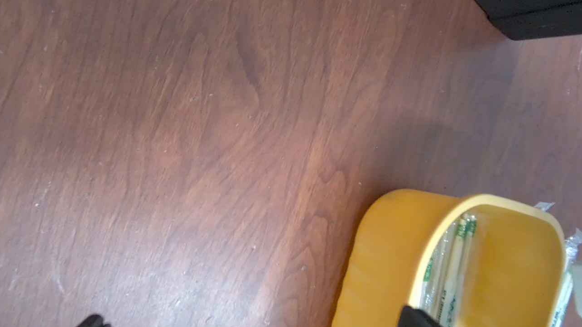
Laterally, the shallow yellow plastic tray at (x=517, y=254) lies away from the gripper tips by 221 millimetres right.
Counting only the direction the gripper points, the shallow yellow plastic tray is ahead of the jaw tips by 130 millimetres.
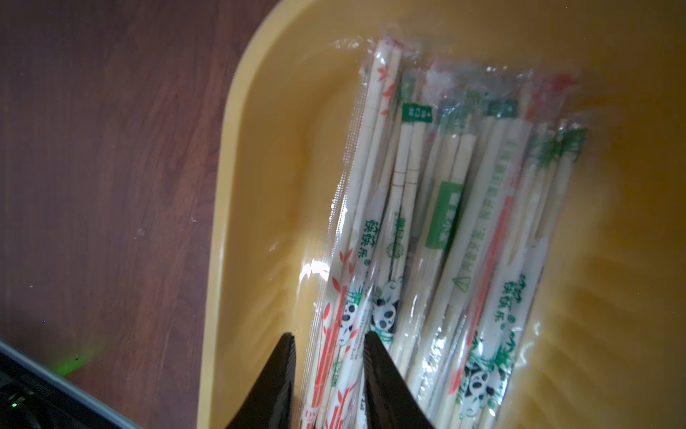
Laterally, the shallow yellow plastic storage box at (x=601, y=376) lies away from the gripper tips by 104 millimetres right.
